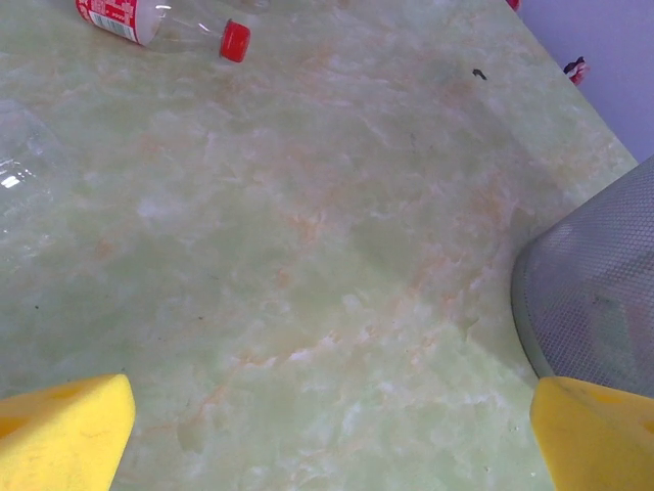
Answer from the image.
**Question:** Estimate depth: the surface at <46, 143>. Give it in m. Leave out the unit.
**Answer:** 0.284

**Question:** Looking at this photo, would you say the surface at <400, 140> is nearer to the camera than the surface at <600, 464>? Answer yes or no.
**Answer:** No.

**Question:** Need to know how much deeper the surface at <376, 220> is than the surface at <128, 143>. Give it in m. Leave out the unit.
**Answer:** 0.048

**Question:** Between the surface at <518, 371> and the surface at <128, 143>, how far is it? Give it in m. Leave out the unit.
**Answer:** 0.363

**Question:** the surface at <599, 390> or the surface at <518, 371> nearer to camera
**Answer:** surface at <599, 390>

